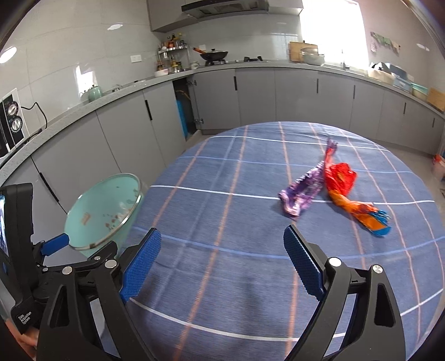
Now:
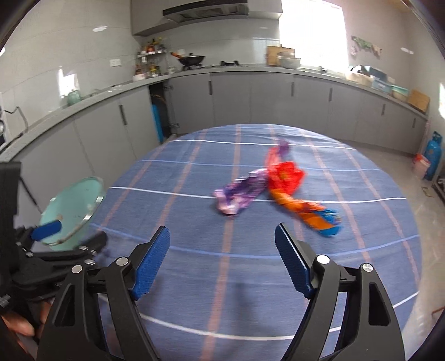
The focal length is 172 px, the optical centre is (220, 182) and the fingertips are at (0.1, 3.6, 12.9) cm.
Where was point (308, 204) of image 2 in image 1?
[365, 206]
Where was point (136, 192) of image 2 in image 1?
[185, 191]
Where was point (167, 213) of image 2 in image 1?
[226, 215]
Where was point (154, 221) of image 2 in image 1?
[213, 224]
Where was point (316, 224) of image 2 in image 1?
[370, 225]
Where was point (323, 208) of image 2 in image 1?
[377, 210]
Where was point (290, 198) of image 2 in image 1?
[347, 200]
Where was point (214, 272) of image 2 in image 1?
[285, 277]
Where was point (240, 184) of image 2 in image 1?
[299, 185]
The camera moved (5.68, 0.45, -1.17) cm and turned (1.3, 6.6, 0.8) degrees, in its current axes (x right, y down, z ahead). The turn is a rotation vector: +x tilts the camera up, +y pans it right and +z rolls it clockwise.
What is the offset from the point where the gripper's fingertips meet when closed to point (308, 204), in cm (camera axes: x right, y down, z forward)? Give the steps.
Match in image 1: (365, 206)
Lens distortion: too large to triangulate
Estimated depth ~ 19.7 cm
Right of the camera ~ 11.3 cm
Down from the camera ~ 2.8 cm
Offset = (right, down, depth) - fingertips = (11.3, 2.8, 19.7) - (0.1, 3.6, 12.9) = (11.2, -0.8, 6.8) cm
Would the fingertips close on that exact spot? no
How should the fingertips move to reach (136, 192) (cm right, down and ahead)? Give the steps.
Match in image 1: (185, 191)
Lens distortion: too large to triangulate
Estimated depth ~ 26.3 cm
Right of the camera ~ -13.9 cm
Down from the camera ~ 1.7 cm
Offset = (right, down, depth) - fingertips = (-13.9, 1.7, 26.3) - (0.1, 3.6, 12.9) = (-14.0, -1.9, 13.4) cm
Would the fingertips close on that exact spot? no
